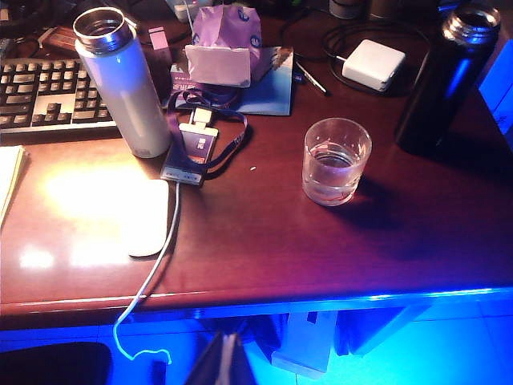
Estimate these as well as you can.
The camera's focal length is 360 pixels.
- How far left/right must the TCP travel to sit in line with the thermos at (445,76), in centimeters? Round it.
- right by 21 centimeters
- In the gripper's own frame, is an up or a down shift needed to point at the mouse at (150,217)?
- down
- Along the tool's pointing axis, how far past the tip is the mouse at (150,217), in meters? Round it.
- 0.34 meters
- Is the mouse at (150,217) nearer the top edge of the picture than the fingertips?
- yes
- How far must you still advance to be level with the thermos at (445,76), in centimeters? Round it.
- 37 centimeters
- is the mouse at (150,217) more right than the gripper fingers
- no
